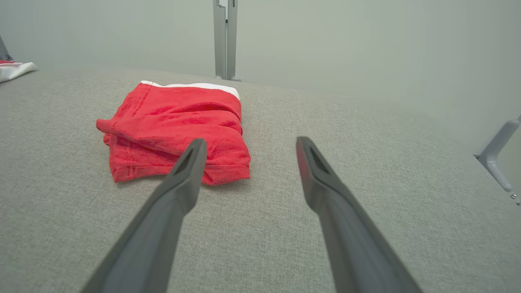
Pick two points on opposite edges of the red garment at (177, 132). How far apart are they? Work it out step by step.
True size ~ 15.0 cm
Edge pixels: (100, 130), (241, 134)
Apparent size = sqrt((241 - 100)**2 + (134 - 130)**2) = 141 px
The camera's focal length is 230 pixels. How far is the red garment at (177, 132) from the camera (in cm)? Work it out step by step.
Depth = focal length * true size / apparent size = 230 * 15.0 / 141 = 24.5 cm
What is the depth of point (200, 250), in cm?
19.5
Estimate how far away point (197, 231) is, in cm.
20.8
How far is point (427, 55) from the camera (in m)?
0.66
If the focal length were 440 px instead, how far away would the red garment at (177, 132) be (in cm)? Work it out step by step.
Depth = focal length * true size / apparent size = 440 * 15.0 / 141 = 46.8 cm
